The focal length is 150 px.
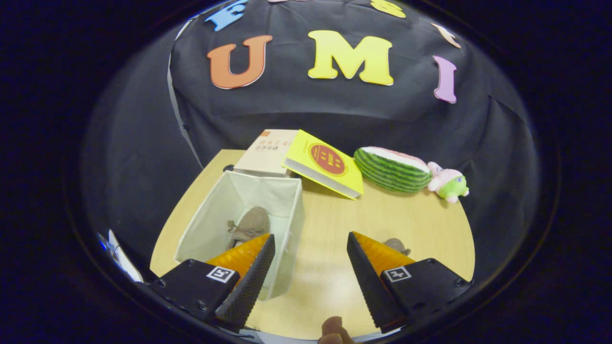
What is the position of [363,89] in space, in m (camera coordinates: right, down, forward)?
(0.215, -0.392, 0.505)

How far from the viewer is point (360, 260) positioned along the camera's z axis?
96mm

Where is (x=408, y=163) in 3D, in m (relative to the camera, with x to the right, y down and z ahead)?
(0.304, -0.037, 0.410)

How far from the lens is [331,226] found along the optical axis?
0.397 meters

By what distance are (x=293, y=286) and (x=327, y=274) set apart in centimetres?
8.7

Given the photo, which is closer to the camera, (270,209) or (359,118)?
(270,209)

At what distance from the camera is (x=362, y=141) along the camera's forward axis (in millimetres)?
677

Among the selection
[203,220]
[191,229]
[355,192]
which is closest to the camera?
[191,229]

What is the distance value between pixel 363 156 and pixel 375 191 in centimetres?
14.9

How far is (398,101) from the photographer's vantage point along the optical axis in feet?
1.669

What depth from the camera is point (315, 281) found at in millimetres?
265

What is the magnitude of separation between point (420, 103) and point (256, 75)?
29.23 inches

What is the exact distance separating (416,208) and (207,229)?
24.78 inches

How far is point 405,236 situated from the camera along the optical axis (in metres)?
0.353

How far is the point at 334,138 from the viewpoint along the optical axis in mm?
682

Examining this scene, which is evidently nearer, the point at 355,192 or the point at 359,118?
the point at 355,192

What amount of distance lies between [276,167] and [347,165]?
0.777 ft

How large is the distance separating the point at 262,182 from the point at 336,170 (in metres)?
0.229

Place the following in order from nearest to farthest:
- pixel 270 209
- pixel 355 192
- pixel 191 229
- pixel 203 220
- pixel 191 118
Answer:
pixel 191 229, pixel 203 220, pixel 270 209, pixel 355 192, pixel 191 118

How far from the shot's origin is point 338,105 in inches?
22.45

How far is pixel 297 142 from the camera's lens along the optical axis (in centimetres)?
45.5

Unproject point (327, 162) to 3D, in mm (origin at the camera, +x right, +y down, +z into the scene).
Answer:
(52, -39, 462)

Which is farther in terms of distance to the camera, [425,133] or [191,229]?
[425,133]
